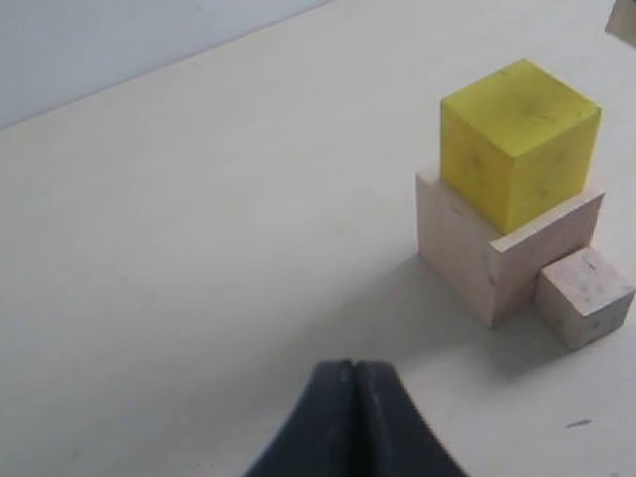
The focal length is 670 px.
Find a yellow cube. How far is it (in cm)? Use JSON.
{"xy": [518, 132], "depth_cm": 33.9}
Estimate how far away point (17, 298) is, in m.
0.481
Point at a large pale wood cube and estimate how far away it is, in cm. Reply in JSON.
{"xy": [491, 268], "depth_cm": 38.9}
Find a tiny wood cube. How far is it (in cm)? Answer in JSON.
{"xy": [583, 300], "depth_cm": 39.6}
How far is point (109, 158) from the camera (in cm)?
57.0
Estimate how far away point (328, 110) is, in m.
0.588
